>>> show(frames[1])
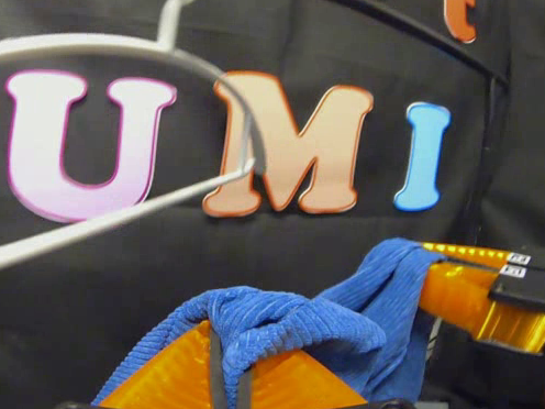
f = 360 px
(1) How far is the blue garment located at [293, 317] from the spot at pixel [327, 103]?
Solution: 59.4 centimeters.
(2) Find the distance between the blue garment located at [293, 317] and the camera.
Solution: 12.7 centimeters.
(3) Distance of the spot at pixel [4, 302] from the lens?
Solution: 49.5 centimeters.
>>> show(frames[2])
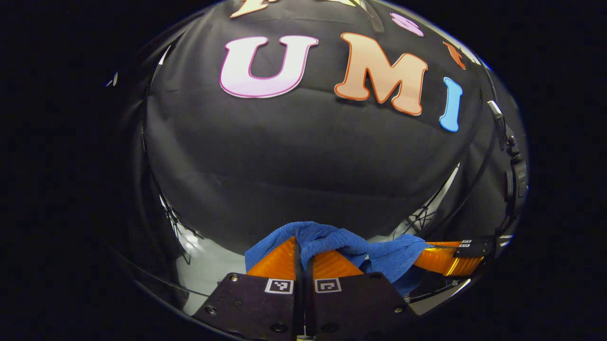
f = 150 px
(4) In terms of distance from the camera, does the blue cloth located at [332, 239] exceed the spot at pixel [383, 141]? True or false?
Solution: False.
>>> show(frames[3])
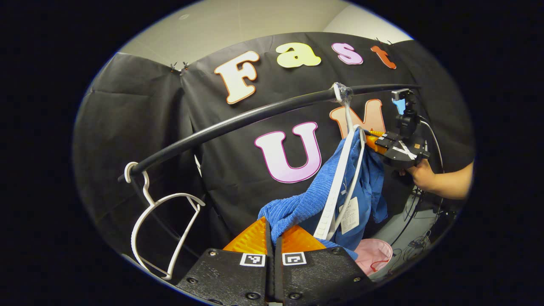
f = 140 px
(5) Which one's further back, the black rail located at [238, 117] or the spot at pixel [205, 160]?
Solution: The spot at pixel [205, 160].
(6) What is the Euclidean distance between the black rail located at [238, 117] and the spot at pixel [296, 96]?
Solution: 52.8 centimeters.
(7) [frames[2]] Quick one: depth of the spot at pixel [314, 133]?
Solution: 41.6 centimeters.
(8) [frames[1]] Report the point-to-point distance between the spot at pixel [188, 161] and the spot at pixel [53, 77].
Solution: 30.0 centimeters.
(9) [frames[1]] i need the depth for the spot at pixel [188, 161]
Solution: 61.3 centimeters.
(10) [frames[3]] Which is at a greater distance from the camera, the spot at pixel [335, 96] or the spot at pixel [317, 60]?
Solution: The spot at pixel [317, 60].
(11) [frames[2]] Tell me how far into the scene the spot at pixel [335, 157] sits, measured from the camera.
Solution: 45.4 centimeters.
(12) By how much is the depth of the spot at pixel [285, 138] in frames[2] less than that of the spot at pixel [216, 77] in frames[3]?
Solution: 18.7 centimeters.
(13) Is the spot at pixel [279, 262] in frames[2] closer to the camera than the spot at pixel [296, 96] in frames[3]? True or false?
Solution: True.
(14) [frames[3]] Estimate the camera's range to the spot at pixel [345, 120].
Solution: 54.5 centimeters.
